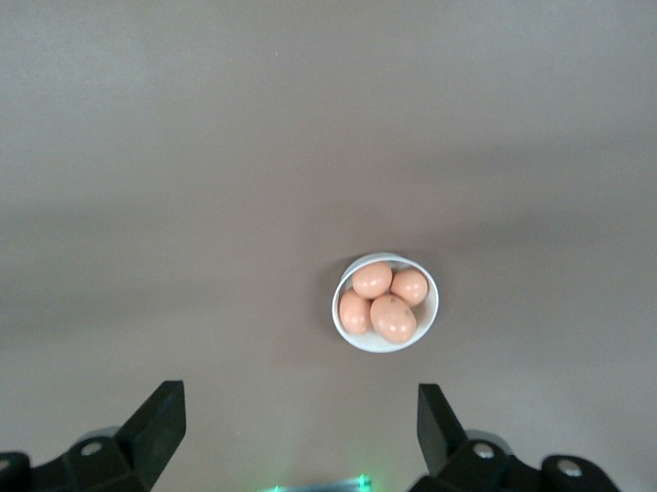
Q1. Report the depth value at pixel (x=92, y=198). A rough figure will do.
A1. 42 centimeters

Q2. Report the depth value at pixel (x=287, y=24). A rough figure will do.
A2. 37 centimeters

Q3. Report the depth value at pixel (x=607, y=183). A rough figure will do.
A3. 45 centimeters

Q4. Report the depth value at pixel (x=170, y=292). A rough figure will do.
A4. 47 centimeters

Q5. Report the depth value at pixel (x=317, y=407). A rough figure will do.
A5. 54 centimeters

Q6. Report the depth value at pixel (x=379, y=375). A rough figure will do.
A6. 53 centimeters

